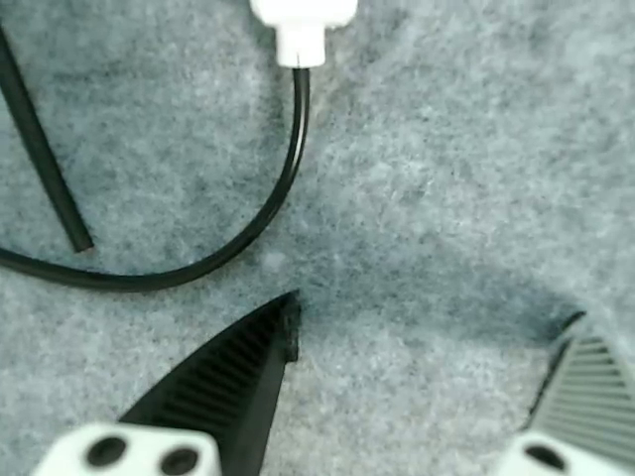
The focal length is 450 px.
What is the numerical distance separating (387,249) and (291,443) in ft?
0.198

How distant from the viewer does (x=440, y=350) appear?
111 mm

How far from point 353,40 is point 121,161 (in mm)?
61

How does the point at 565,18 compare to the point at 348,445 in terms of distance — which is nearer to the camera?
the point at 565,18

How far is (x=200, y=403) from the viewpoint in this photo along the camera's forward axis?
0.285 ft

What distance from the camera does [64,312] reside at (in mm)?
120

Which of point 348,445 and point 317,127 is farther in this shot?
point 348,445

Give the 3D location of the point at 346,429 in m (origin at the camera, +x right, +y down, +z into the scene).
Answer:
(0.008, 0.051, 0.120)

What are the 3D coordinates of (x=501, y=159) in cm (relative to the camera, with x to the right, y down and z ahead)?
(4.1, -1.7, 9.8)

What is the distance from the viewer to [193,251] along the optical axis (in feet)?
0.368

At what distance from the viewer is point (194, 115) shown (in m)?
0.103

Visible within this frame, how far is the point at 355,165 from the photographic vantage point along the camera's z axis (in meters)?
0.102

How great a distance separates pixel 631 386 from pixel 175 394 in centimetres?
9.0

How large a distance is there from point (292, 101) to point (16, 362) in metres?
0.105

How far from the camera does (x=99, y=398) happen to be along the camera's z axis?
12.5cm

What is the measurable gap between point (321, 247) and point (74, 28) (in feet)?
0.246

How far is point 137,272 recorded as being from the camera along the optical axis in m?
0.115

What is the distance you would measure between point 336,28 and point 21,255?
96mm

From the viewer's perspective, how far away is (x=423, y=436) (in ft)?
0.387

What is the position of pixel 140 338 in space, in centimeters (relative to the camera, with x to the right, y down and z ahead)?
(-4.6, 2.7, 11.9)
